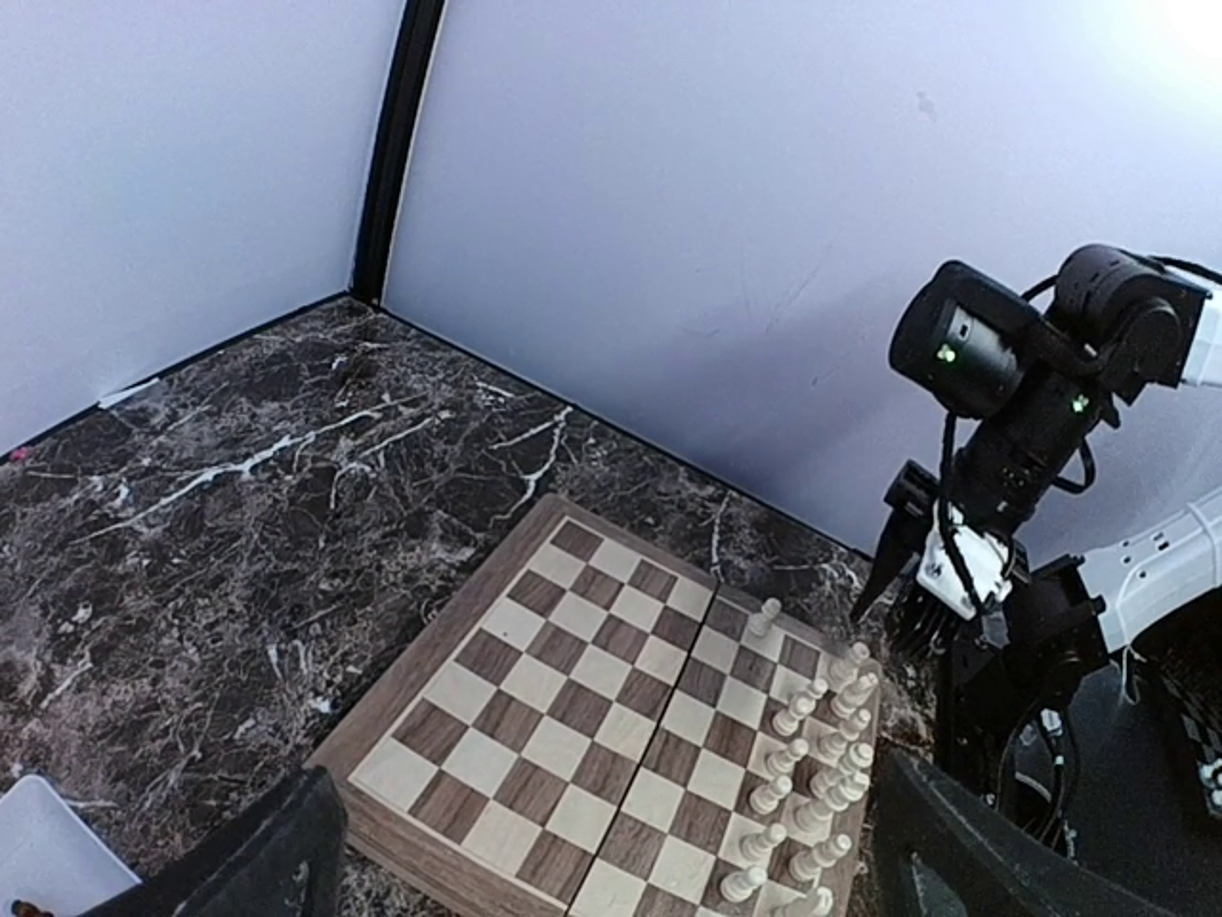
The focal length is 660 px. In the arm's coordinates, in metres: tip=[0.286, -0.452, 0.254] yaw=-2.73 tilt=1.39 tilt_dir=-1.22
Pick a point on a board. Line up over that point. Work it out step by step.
Board: pixel (554, 755)
Spot straight below the gripper: below the image
Error right in the image ≈ 0.036 m
Error up in the image ≈ 0.130 m
Image right, in the arm's axes = (cos(yaw), sin(yaw)) = (cos(-2.73), sin(-2.73)) = (-0.916, -0.400)
Image up, in the arm's axes = (-sin(yaw), cos(yaw)) = (0.400, -0.916)
Move = error right × image right + error up × image up = 0.036 × (-0.916, -0.400) + 0.130 × (0.400, -0.916) = (0.019, -0.133) m
Goal = tip + move = (0.286, -0.452) + (0.019, -0.133) = (0.305, -0.585) m
Length of the move = √(0.019² + (-0.133)²) = 0.134 m
Lined up before moving (within 0.02 m)? 0.134 ≥ 0.02, so no
